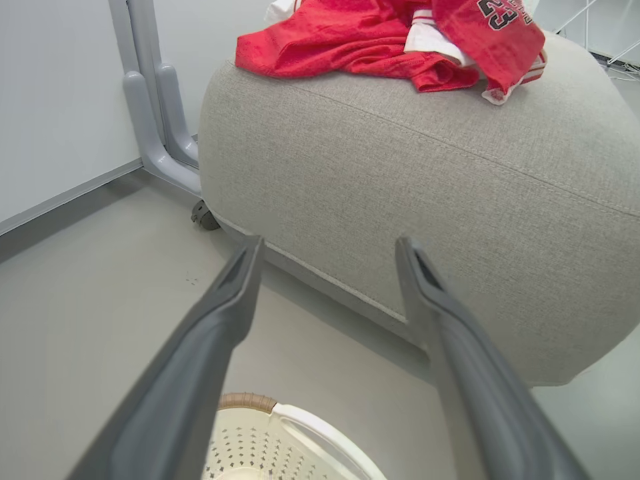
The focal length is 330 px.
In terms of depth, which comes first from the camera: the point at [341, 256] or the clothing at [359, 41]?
clothing at [359, 41]
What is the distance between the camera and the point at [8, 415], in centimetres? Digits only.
36.2
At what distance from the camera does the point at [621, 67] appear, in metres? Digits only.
2.410
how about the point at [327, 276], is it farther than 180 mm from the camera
Yes
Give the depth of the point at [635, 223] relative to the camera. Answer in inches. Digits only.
10.2
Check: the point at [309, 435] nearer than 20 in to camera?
Yes
